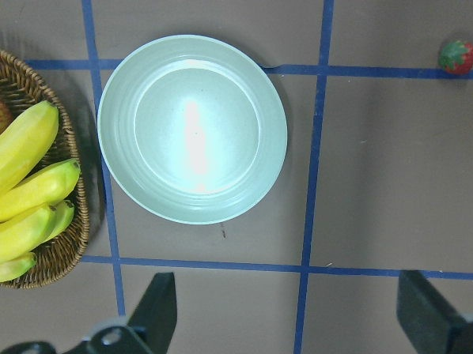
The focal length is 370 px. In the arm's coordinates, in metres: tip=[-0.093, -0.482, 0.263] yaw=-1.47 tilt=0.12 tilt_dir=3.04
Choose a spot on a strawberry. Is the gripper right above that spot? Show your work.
Strawberry: at (457, 55)
Spot straight below the gripper: (281, 151)
Gap right in the image ≈ 0.164 m
Gap up in the image ≈ 0.091 m
Image right, in the arm's axes = (cos(yaw), sin(yaw)) = (cos(-1.47), sin(-1.47)) = (0.101, -0.995)
Image up, in the arm's axes = (-sin(yaw), cos(yaw)) = (0.995, 0.101)
Move = gap right × image right + gap up × image up = 0.164 × (0.101, -0.995) + 0.091 × (0.995, 0.101) = (0.107, -0.154) m
New position = tip + move = (-0.093, -0.482) + (0.107, -0.154) = (0.014, -0.636) m
Length of the move = √(0.107² + (-0.154)²) = 0.188 m
Lined up (within 0.02 m)? 0.188 ≥ 0.02, so no
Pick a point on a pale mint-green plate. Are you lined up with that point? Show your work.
Pale mint-green plate: at (192, 122)
Spot straight below the gripper: (281, 151)
Gap right in the image ≈ -0.094 m
Gap up in the image ≈ 0.030 m
Image right, in the arm's axes = (cos(yaw), sin(yaw)) = (cos(-1.47), sin(-1.47)) = (0.101, -0.995)
Image up, in the arm's axes = (-sin(yaw), cos(yaw)) = (0.995, 0.101)
Move = gap right × image right + gap up × image up = -0.094 × (0.101, -0.995) + 0.030 × (0.995, 0.101) = (0.020, 0.097) m
New position = tip + move = (-0.093, -0.482) + (0.020, 0.097) = (-0.073, -0.385) m
Length of the move = √(0.020² + 0.097²) = 0.099 m
Lined up (within 0.02 m)? 0.099 ≥ 0.02, so no
